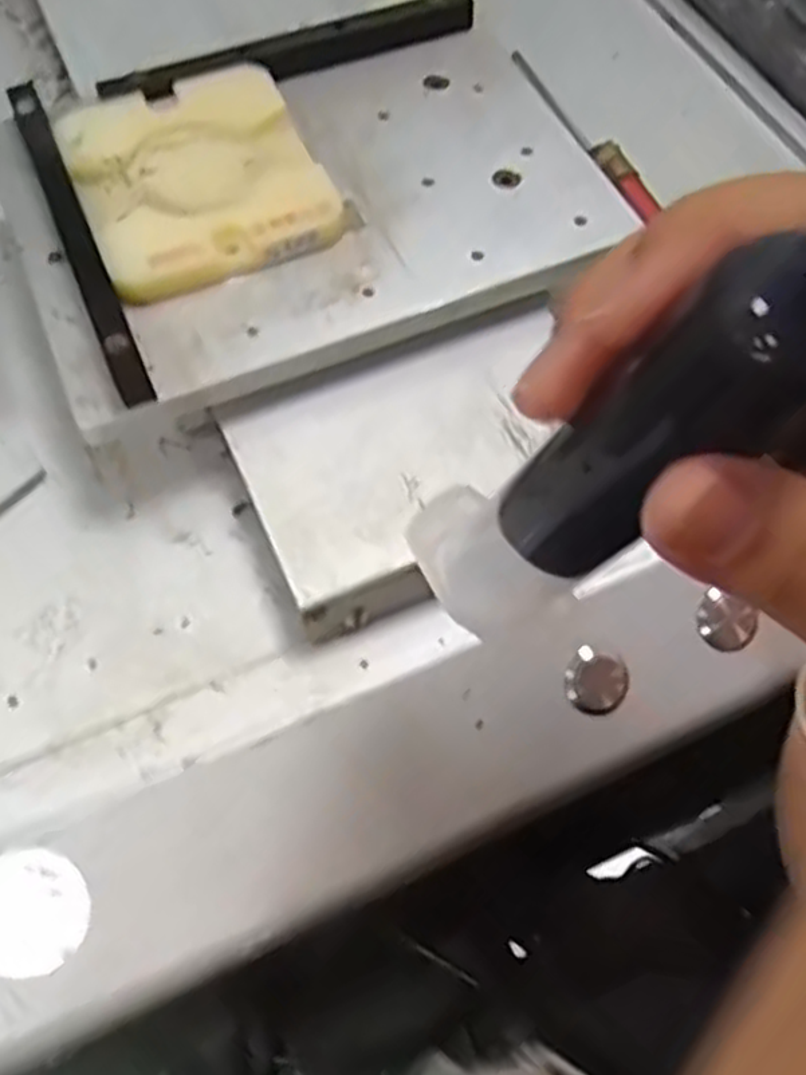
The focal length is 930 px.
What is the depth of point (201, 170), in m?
0.32
